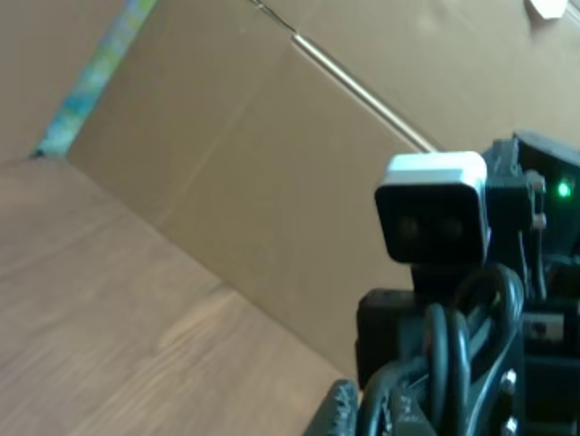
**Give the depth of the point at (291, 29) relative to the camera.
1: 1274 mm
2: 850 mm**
2

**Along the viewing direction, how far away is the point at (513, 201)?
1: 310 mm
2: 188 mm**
2

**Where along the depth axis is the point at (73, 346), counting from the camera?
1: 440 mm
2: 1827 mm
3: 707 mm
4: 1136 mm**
3

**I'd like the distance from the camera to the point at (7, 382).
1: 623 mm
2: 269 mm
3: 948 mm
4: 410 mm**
1

